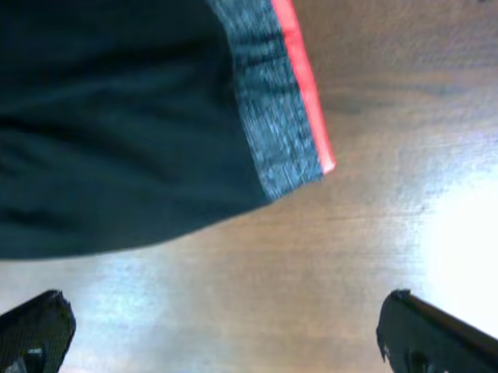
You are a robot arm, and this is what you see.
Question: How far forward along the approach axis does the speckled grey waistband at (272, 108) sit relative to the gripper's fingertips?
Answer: That'd be 12.2 centimeters.

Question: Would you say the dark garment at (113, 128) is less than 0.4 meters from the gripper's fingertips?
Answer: yes

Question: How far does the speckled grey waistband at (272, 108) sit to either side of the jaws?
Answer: Roughly 2.7 centimeters to the right for the speckled grey waistband at (272, 108).

